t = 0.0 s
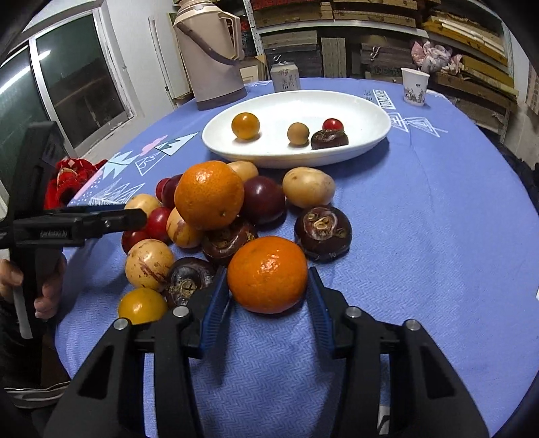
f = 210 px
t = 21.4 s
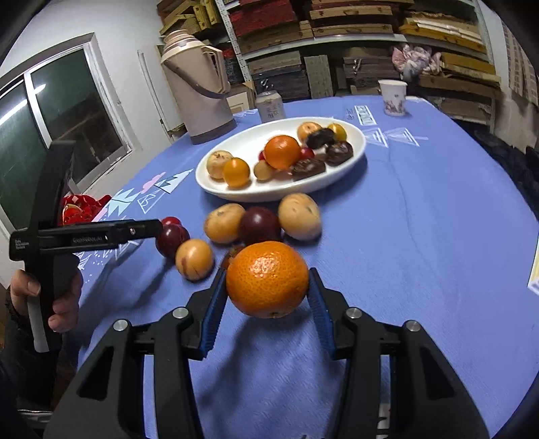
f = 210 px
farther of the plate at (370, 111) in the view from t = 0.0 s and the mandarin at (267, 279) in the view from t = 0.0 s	the plate
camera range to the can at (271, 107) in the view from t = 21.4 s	441 millimeters
